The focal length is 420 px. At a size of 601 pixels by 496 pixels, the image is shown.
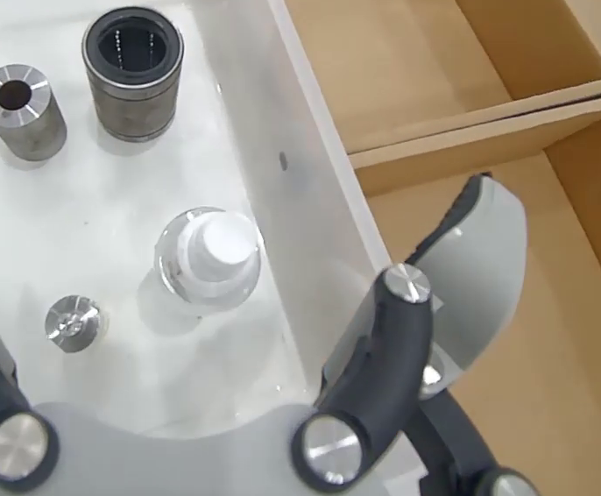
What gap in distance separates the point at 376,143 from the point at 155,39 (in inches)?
5.00

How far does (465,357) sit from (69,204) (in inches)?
8.56

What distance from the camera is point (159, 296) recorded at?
9.44 inches

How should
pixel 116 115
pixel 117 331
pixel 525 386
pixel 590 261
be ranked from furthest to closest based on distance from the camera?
pixel 590 261 → pixel 525 386 → pixel 117 331 → pixel 116 115

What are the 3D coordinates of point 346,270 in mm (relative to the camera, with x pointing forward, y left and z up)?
(194, -18, -9)

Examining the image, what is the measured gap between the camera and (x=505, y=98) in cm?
33.7

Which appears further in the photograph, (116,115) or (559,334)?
(559,334)

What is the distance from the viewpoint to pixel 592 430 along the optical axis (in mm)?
311

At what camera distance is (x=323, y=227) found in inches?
7.93

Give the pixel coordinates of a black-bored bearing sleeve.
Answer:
[133,70]

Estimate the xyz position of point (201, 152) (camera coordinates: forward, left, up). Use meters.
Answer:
(0.260, 0.064, 0.060)

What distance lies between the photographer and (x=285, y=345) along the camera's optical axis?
0.850 ft

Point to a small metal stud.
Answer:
(73, 324)

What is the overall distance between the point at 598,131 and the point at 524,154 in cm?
4.5

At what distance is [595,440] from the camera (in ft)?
1.020

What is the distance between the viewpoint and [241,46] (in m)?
0.227

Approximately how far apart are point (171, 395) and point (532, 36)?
0.336 metres

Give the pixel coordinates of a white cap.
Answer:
[209,260]

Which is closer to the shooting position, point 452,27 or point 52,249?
point 52,249

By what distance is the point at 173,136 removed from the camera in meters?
0.255
